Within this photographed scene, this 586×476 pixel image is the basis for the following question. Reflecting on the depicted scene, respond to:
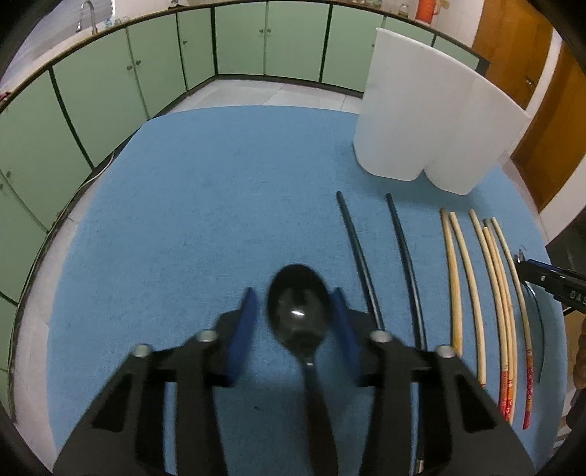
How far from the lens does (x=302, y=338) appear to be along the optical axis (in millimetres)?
104

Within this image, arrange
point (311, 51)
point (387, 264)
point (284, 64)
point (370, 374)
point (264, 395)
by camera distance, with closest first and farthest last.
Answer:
point (370, 374)
point (264, 395)
point (387, 264)
point (311, 51)
point (284, 64)

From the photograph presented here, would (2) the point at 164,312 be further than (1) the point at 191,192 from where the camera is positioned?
No

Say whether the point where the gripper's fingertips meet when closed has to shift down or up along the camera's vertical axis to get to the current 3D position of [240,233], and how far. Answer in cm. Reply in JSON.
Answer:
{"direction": "up", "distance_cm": 3.9}

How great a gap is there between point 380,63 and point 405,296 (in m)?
0.162

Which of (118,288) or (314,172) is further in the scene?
(314,172)

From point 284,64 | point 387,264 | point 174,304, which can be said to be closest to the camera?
point 174,304

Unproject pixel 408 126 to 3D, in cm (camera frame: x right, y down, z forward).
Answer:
(8.3, -8.3, 13.3)

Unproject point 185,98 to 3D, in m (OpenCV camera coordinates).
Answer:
(-0.842, -1.089, 1.330)

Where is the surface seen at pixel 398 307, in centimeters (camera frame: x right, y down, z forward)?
(6.4, 4.2, 12.5)

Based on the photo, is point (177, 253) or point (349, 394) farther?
point (177, 253)

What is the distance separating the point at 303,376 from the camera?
99 millimetres

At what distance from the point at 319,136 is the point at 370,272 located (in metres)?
0.148

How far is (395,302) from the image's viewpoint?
12.6 cm

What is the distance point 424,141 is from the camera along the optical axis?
0.461 feet

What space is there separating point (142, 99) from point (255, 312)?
59.23 inches

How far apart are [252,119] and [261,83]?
171.1cm

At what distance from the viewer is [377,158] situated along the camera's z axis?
0.172 meters

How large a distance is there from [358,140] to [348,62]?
5.389 feet

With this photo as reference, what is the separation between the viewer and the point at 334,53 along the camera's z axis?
1204 millimetres

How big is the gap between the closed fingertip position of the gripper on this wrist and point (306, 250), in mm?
31

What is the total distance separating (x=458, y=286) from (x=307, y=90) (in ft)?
5.766

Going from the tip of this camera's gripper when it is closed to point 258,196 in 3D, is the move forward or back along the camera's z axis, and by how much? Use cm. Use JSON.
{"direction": "forward", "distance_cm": 3.1}

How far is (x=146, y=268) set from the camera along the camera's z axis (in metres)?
0.125

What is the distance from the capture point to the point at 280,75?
1.472m

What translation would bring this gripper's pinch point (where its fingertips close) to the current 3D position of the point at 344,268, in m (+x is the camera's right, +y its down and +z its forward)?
(0.031, -0.017, 0.006)

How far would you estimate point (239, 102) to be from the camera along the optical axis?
126.8 centimetres
